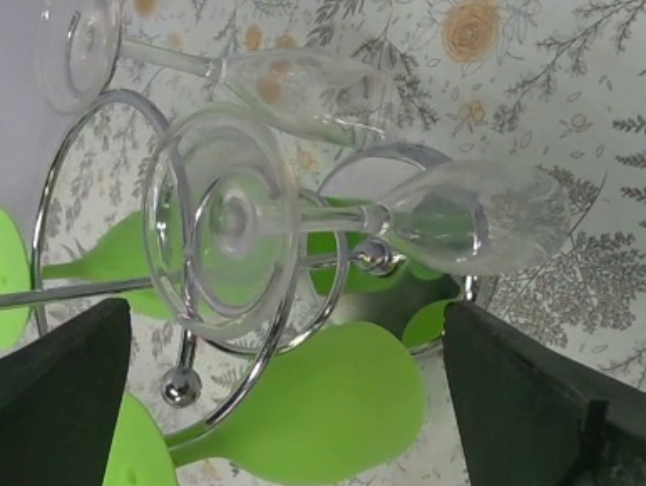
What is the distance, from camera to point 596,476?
0.255 ft

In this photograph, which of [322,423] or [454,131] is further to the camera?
[454,131]

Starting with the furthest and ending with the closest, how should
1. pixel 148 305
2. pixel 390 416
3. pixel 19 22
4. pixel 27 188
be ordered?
pixel 27 188
pixel 19 22
pixel 148 305
pixel 390 416

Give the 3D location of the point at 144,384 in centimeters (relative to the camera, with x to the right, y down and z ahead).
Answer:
(-18.1, 14.3, 65.6)

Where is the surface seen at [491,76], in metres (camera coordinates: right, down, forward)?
(0.105, -0.105, 0.416)

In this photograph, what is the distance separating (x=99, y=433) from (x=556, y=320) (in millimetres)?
328

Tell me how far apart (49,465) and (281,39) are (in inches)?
18.46

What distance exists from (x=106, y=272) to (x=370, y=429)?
17.3cm

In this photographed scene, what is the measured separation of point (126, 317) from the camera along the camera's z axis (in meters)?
0.15

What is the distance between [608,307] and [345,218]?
0.708 feet

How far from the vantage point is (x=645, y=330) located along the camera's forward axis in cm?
36.7

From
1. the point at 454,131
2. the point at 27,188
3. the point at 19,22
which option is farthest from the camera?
the point at 27,188

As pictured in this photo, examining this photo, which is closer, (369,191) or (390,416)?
(390,416)

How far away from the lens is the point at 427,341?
1.432 feet

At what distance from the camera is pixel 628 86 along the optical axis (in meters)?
0.37

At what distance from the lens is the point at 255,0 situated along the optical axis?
21.30 inches

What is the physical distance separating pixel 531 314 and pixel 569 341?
0.088 feet

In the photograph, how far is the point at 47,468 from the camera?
98 millimetres

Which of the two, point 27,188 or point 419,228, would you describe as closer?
point 419,228

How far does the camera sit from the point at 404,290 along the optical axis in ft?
1.47

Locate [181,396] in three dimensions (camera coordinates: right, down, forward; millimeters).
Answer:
(-47, 50, 214)

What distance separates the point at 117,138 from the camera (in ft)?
2.20

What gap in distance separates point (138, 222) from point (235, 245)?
0.22 metres
